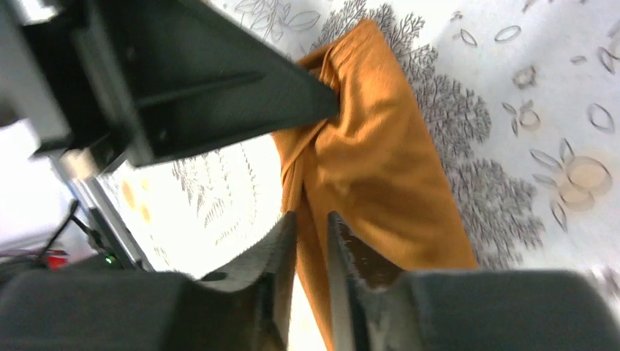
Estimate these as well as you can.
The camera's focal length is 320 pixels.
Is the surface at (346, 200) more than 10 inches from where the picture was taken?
no
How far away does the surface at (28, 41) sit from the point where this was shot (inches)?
3.4 inches.
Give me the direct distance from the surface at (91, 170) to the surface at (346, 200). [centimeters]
It's about 9.9 centimeters.
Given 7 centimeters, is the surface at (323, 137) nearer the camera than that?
no
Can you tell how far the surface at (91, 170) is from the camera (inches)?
About 3.8 inches.
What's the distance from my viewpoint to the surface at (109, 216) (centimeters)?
The camera is 44.0 centimeters from the surface at (109, 216).
